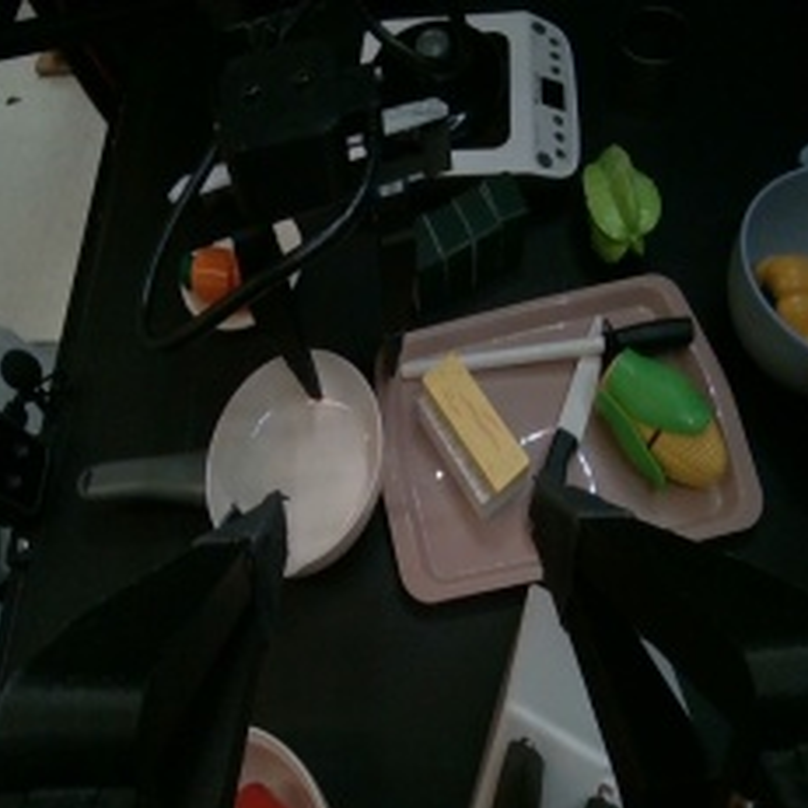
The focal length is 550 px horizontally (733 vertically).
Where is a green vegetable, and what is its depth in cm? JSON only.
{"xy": [620, 204], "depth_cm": 39.5}
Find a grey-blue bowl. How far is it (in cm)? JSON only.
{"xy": [788, 211], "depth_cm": 36.7}
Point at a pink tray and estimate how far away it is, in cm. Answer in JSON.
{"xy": [445, 550], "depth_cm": 34.2}
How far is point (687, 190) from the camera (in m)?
0.437
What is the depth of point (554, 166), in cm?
42.6
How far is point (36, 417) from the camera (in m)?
0.420
